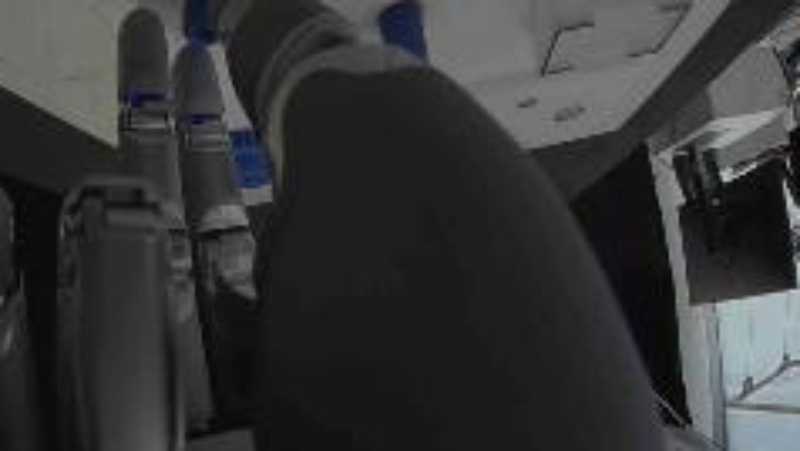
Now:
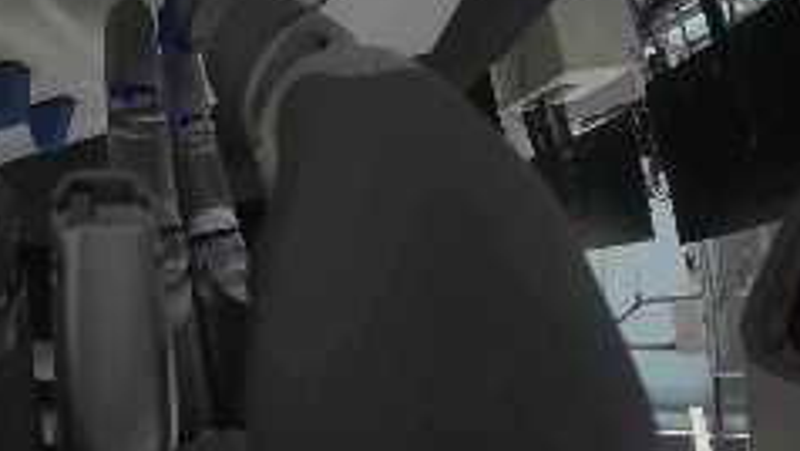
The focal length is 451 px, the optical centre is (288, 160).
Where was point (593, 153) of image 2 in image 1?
[741, 200]
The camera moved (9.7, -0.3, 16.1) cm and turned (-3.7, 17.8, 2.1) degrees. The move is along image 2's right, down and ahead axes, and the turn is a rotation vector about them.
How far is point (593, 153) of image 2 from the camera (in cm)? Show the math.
Same point in image 1: (741, 200)
Lens distortion: too large to triangulate
Depth ≈ 149.5 cm
